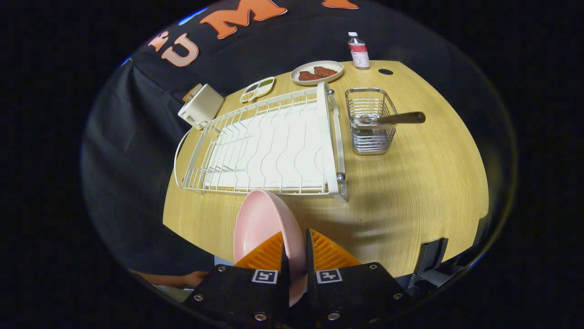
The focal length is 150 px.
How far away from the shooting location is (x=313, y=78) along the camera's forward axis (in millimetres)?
403

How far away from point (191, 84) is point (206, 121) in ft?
1.69

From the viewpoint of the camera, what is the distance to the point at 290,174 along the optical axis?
299 mm

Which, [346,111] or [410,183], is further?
[346,111]

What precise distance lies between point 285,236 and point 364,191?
0.573 feet

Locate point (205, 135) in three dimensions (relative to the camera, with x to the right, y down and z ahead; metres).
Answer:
(-0.281, -0.122, 0.395)

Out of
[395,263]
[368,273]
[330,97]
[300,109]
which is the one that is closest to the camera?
[368,273]

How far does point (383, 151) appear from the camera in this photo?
22.5 cm

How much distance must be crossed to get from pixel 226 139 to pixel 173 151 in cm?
78.5

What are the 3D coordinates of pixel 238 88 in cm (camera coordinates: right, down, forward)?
(-33.6, -54.6, 70.7)

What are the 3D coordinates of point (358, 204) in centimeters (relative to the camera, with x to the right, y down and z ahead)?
(10.4, 6.5, 22.5)

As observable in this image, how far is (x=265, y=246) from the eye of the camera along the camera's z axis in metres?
0.11

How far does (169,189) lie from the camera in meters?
0.52

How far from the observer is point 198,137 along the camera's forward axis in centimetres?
57.4

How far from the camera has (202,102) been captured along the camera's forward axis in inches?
19.23

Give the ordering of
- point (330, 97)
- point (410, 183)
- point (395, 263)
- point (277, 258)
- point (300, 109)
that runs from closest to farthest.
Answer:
point (277, 258), point (395, 263), point (410, 183), point (330, 97), point (300, 109)

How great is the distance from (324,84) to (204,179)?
42.8 centimetres

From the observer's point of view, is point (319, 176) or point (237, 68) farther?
point (237, 68)

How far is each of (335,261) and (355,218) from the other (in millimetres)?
152

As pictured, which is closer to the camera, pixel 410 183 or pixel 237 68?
pixel 410 183

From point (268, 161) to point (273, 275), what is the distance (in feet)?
0.95

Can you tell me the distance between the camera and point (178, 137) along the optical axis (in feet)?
2.71

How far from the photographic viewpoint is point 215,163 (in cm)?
40.5
